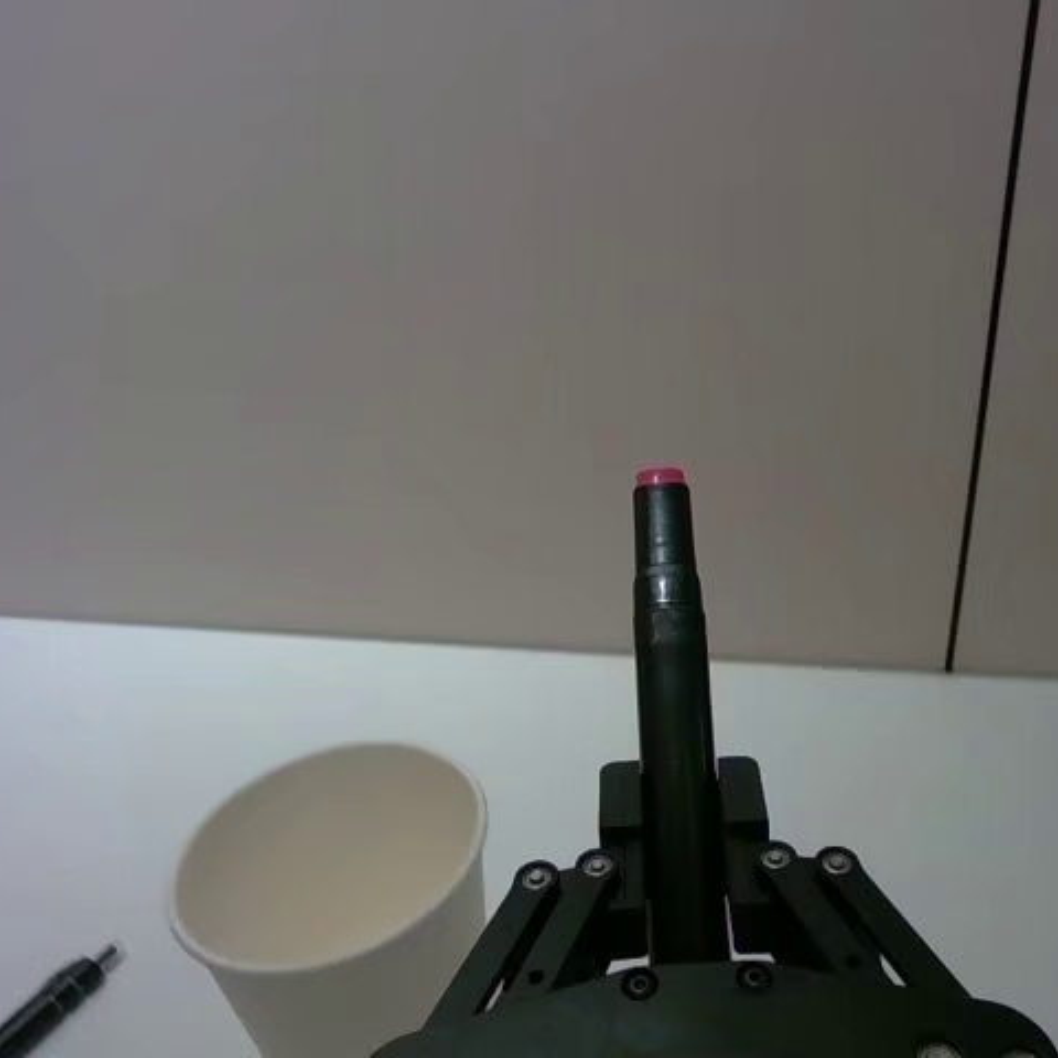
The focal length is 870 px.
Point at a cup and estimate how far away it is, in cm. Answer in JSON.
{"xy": [333, 882], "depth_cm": 28.9}
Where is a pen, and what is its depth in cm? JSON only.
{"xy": [668, 640], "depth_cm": 17.3}
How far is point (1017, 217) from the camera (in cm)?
38.3
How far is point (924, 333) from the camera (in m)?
0.41
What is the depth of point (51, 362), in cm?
48.5
